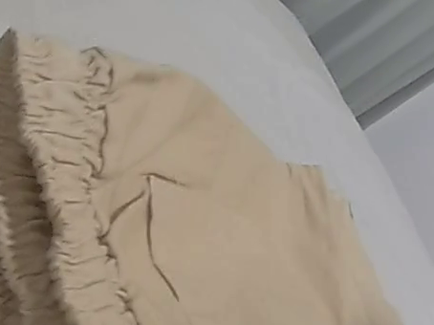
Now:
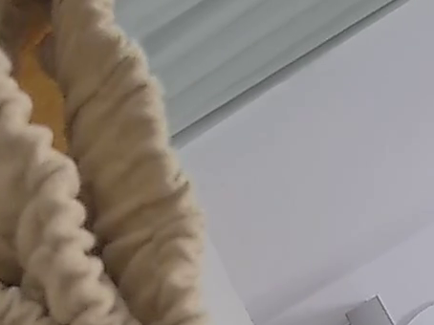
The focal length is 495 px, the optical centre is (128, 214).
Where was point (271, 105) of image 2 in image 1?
out of view
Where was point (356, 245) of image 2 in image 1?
out of view
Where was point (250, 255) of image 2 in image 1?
out of view
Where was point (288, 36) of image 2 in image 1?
out of view
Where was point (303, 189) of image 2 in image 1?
out of view
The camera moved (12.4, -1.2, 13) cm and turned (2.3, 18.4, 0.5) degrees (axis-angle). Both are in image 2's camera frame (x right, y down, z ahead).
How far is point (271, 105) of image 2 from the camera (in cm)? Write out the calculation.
In image 1: out of view, so can't triangulate
Estimated depth ≈ 214.3 cm
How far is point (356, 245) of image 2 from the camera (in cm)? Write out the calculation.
In image 1: out of view, so can't triangulate
Estimated depth ≈ 204.1 cm
